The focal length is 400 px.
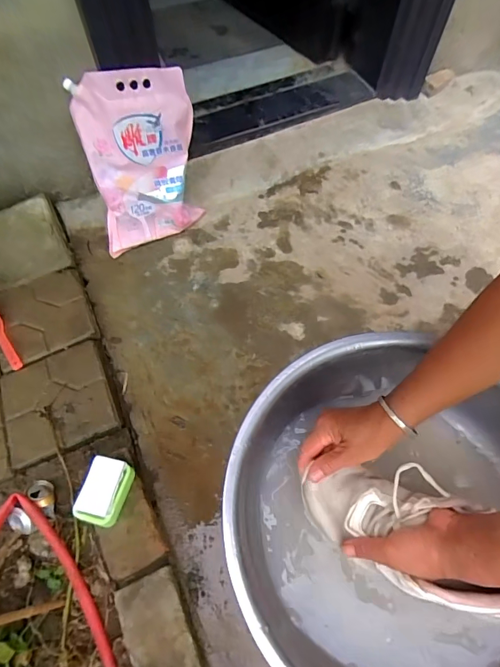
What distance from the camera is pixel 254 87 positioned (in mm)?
1469

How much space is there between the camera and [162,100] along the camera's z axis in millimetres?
1021

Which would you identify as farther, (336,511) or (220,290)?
(220,290)

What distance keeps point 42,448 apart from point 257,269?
0.711 m

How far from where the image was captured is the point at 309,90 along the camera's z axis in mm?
1372

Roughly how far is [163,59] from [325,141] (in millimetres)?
771

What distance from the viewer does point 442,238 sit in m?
1.204

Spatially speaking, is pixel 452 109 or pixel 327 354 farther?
pixel 452 109

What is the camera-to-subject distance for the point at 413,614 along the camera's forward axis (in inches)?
16.20

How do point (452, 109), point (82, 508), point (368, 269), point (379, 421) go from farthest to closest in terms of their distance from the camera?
point (452, 109), point (368, 269), point (82, 508), point (379, 421)

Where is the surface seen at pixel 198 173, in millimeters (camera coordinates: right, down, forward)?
(-165, -516, 1280)

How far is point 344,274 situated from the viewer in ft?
3.732

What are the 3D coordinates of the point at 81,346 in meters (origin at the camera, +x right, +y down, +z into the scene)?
(-0.426, 0.032, 1.004)

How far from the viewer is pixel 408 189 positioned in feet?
4.219

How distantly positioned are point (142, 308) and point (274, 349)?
0.381m

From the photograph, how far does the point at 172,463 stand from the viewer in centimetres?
92.1

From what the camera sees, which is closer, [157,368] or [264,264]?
[157,368]

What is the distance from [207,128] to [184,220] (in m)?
0.353

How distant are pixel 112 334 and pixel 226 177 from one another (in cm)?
62.3

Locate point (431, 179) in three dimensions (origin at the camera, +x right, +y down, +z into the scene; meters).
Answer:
(0.590, -0.503, 1.300)

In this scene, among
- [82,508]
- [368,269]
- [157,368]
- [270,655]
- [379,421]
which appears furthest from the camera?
[368,269]

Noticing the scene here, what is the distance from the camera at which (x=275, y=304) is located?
1.101 meters

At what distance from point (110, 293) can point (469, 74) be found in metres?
1.500
